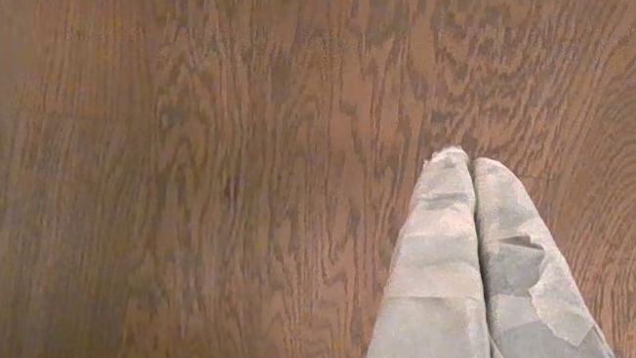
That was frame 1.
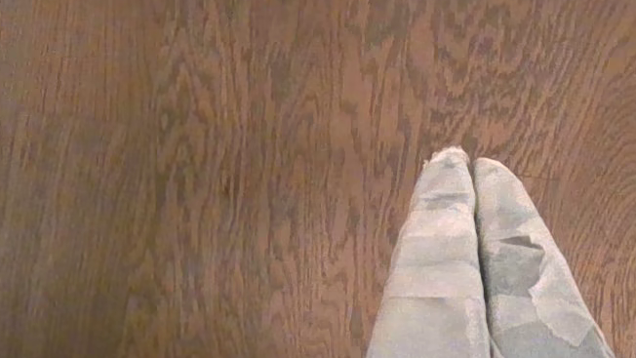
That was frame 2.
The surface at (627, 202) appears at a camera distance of 21 inches.
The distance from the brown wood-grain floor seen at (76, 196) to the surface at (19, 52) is 5 inches.
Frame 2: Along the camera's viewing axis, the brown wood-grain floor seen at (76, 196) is 23 inches out.
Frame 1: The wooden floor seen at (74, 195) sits 23 inches from the camera.
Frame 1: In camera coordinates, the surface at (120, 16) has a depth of 23 inches.
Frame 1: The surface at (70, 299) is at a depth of 23 inches.
